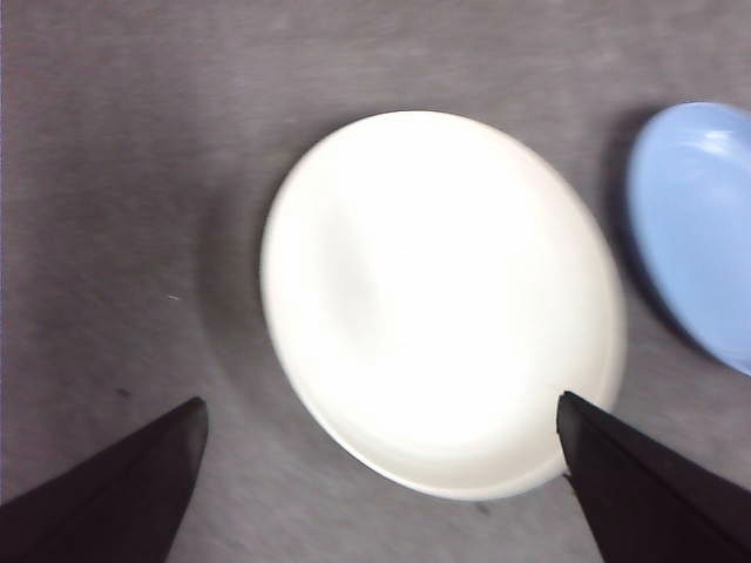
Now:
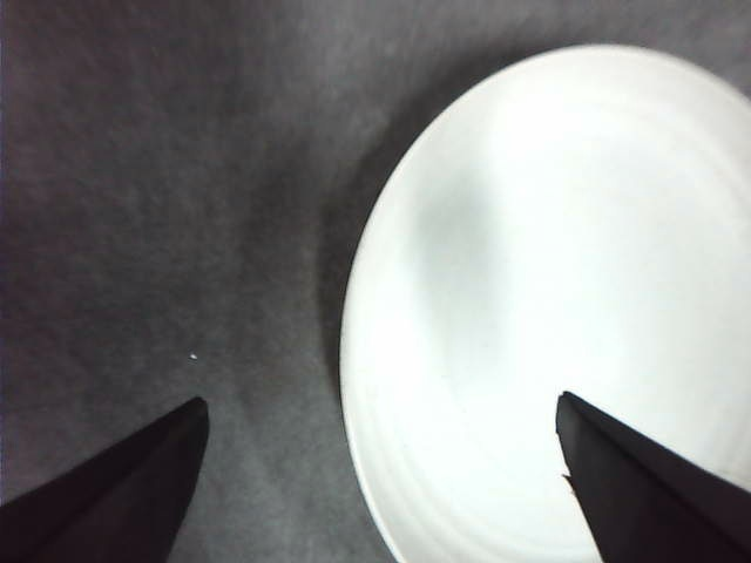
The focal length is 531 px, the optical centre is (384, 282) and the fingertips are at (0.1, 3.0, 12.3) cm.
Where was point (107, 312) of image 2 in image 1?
[117, 267]
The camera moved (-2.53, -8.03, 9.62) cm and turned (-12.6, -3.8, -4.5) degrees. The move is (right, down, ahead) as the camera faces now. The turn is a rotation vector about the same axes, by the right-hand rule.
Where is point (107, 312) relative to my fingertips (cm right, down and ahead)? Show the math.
Match in image 1: (117, 267)
Lens distortion: small
Without the rotation = (117, 267) rotated by (12.6, 3.8, 4.5) degrees = (158, 130)
Shift in y = 130 − 312 = -182 px
Pixels from centre = 130 − 282 = -152 px
Depth = (focal length × move down − pixels from centre × move ahead) / shift = (531 × (-8.03) − (-152) × 9.62) / (-182) = (-4263.93 − (-1462.24)) / (-182) = -2801.69 / (-182) = 15.4 cm
Right of the camera = (x − centre x) × depth / focal length = (107 − 384) × 15.4 / 531 = -8.0 cm
Down from the camera = (y − centre y) × depth / focal length = (312 − 282) × 15.4 / 531 = 0.9 cm
Offset = (right, down, depth) − fingertips = (-8.0, 0.9, 15.4) − (0.1, 3.0, 12.3) = (-8.1, -2.1, 3.1) cm
Between the fingers? no
